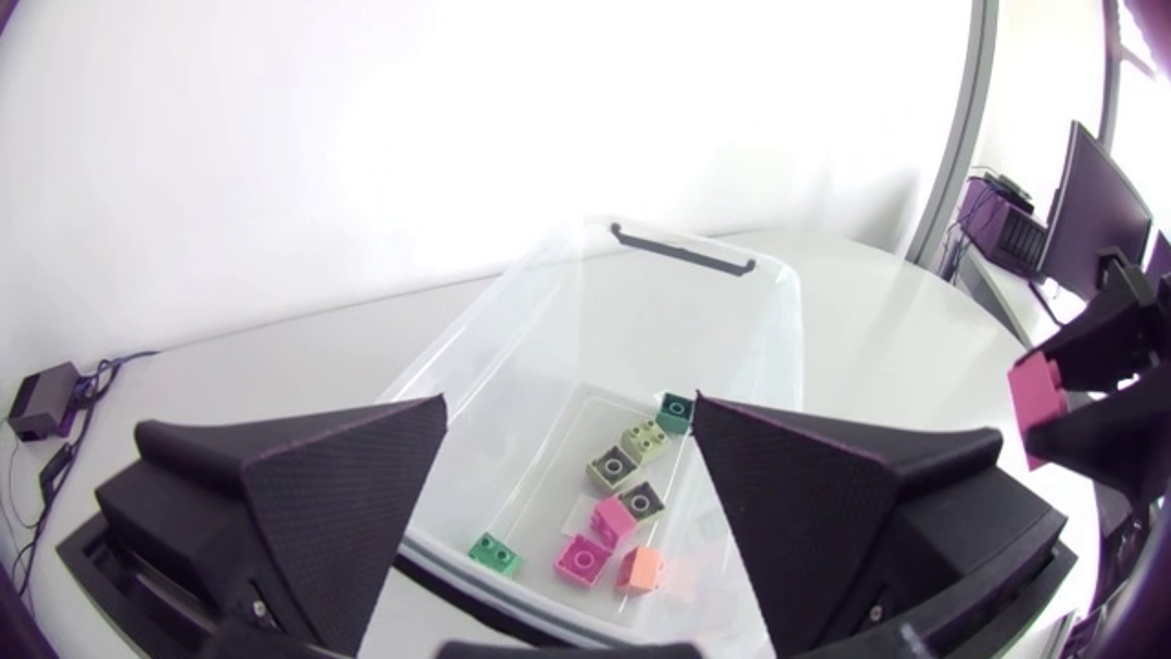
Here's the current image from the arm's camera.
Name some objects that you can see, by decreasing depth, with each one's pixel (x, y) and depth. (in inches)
1. clear plastic bin: [579, 345], 15.5 in
2. green toy block: [674, 416], 14.0 in
3. green toy block: [643, 442], 13.2 in
4. green toy block: [613, 467], 12.7 in
5. green toy block: [643, 502], 11.5 in
6. green toy block: [487, 550], 10.1 in
7. orange toy block: [641, 566], 9.4 in

